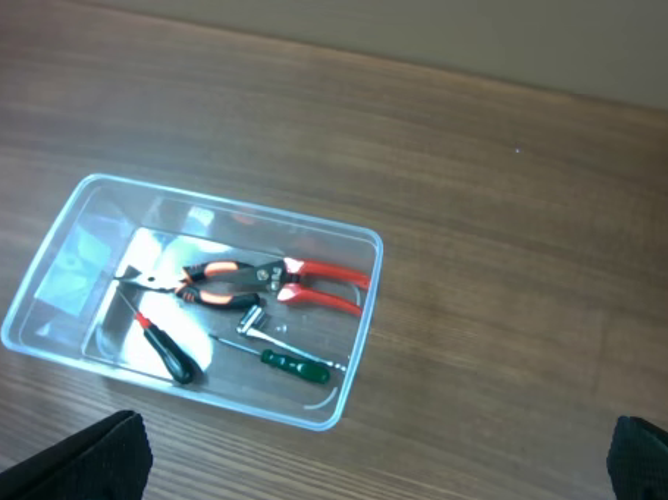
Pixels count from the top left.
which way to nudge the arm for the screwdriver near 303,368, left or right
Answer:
left
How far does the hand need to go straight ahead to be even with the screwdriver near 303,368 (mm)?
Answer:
320 mm
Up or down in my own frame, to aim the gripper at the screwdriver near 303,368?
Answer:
down
